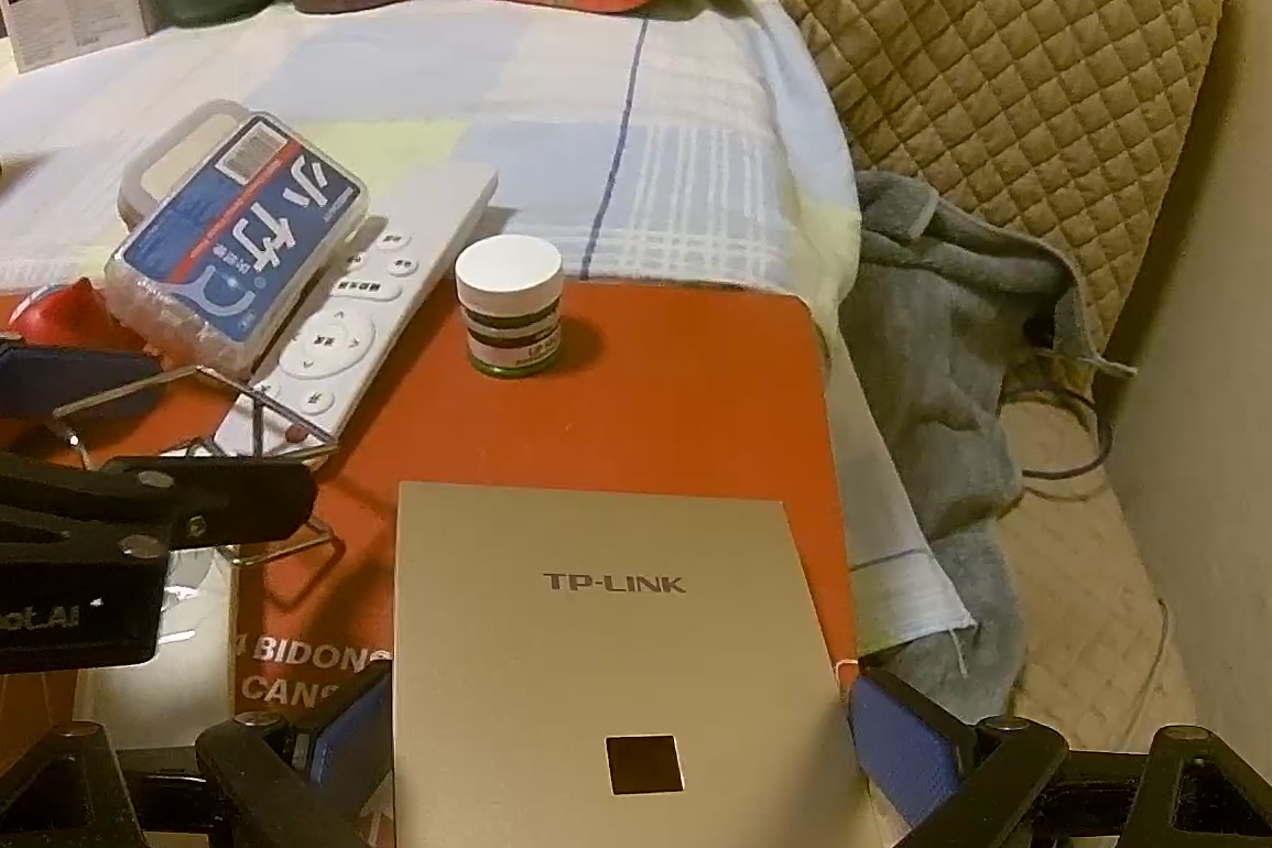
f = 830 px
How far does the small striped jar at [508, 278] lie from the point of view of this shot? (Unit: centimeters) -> 22.9 cm.
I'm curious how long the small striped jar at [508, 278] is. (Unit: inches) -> 1.7 in.
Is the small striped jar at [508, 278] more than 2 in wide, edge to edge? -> No.
